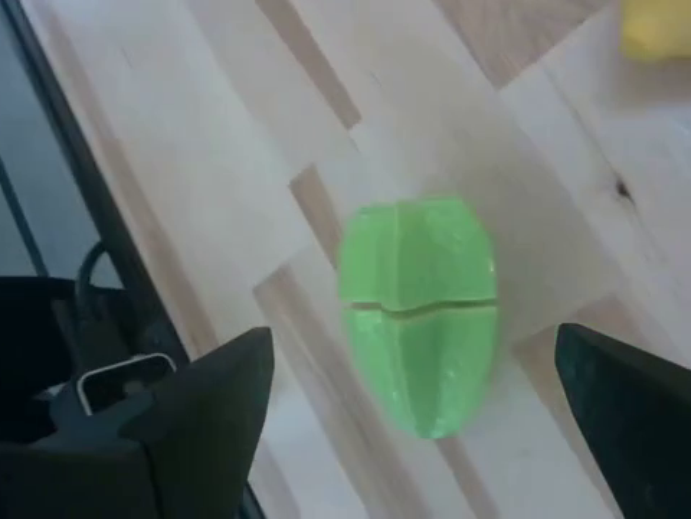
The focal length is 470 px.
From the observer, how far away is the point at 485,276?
0.133m

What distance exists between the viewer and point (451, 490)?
0.171 metres

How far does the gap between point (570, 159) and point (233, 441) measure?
12.6 cm

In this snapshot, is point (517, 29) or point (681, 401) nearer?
point (681, 401)

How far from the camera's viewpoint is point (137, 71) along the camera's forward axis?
0.803 ft

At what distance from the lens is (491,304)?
132 millimetres

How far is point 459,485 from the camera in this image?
0.169m

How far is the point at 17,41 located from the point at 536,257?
326mm

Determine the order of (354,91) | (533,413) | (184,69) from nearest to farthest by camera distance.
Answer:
(533,413)
(354,91)
(184,69)

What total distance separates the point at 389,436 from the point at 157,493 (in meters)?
0.134

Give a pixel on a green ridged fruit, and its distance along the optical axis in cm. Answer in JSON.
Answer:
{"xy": [422, 317], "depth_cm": 13.3}

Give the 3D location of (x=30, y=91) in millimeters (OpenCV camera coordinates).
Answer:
(-188, -101, 290)

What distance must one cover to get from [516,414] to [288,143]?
5.41 inches

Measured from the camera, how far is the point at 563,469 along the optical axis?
150 millimetres

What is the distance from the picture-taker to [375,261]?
0.446 feet

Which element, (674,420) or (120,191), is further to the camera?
(120,191)

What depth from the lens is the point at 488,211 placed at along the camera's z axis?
15.8 centimetres

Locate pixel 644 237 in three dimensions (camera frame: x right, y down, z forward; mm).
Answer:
(89, -7, 135)
